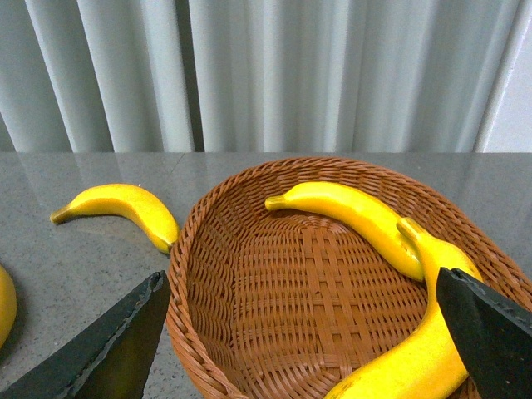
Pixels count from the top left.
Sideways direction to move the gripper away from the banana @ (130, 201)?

right

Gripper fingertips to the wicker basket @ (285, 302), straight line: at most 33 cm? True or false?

true

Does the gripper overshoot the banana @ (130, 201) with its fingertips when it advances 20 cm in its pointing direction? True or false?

false

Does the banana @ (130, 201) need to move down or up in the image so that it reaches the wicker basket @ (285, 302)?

down

